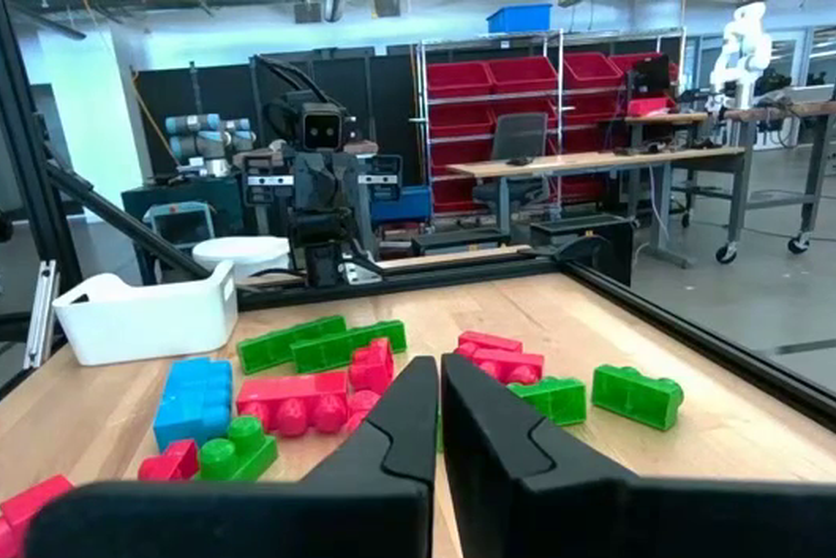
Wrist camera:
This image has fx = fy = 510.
1. If the robot kept only the right half of the image, would the blue block located at [192, 413] still be visible?
no
2. If the photo were cut vertically halfway between the green block located at [634, 395] and the blue block located at [192, 413], would the green block located at [634, 395] be on the right or left piece?
right
3. The green block located at [634, 395] would end up on which side, left or right, if the picture were turned through 180°?
left
